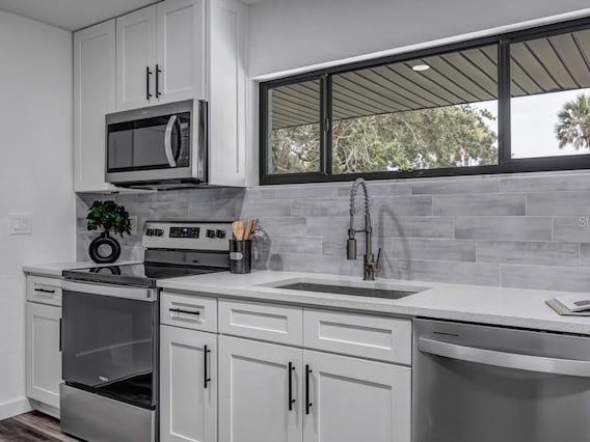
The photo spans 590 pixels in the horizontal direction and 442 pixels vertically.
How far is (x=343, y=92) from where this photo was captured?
279cm

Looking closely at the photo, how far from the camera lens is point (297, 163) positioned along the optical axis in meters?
2.95

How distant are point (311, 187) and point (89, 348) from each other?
147cm

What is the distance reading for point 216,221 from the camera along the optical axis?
9.97ft

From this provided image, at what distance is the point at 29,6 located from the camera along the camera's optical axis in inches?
122

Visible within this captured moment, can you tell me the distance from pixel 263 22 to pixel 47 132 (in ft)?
5.36

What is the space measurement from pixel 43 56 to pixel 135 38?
733 millimetres

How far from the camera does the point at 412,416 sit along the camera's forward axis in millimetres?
1730

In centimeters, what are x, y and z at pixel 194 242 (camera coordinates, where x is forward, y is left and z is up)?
(307, 61, -13)

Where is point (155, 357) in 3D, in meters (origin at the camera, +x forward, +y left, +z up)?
(2.45, 0.67, -0.66)

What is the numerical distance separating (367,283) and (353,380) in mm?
624

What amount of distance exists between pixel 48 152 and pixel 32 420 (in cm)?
170

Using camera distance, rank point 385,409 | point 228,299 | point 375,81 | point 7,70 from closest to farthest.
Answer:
point 385,409 → point 228,299 → point 375,81 → point 7,70

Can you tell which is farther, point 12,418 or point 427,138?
point 12,418

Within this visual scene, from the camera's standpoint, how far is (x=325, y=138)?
280 cm

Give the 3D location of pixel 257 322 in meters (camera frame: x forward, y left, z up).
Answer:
(2.14, 0.16, -0.43)

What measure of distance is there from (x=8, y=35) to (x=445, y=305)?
309 cm

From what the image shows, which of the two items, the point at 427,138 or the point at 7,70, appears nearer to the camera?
the point at 427,138

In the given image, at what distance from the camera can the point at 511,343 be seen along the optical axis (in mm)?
1536

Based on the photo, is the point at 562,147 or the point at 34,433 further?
the point at 34,433

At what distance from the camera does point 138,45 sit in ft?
10.1

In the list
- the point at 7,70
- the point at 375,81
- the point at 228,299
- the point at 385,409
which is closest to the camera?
the point at 385,409

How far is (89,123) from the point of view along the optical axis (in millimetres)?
3404
